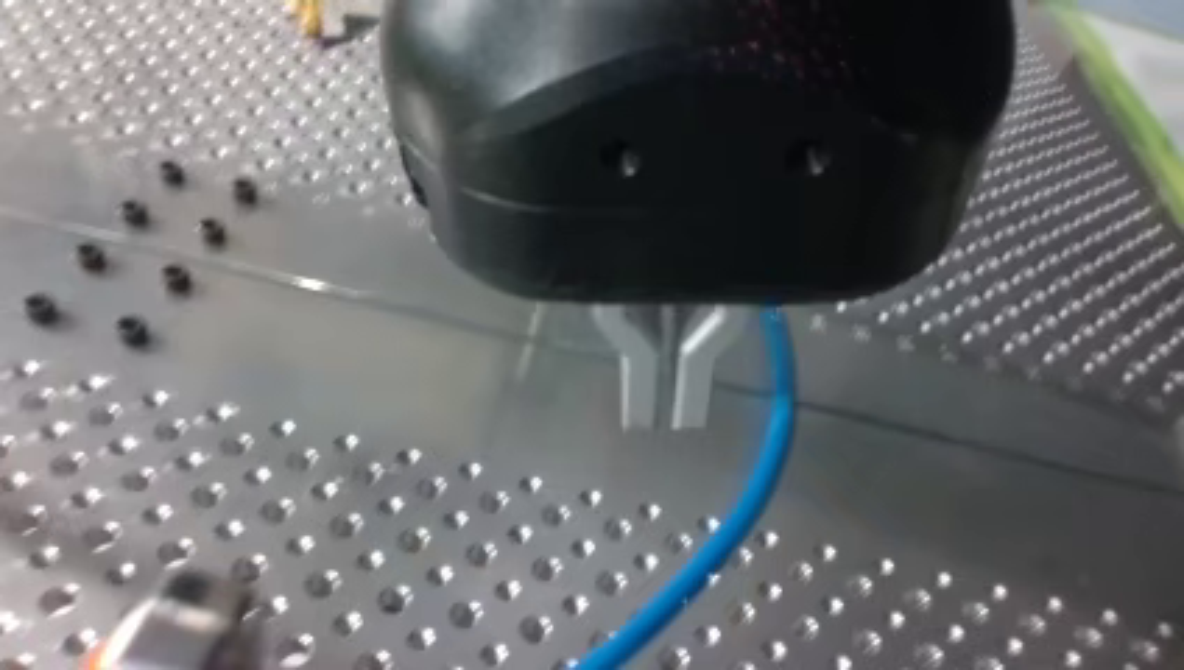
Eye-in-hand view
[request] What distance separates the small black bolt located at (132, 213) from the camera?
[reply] around 320 millimetres
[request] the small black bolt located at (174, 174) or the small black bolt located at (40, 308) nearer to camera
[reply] the small black bolt located at (40, 308)
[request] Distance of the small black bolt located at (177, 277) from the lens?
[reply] around 300 millimetres
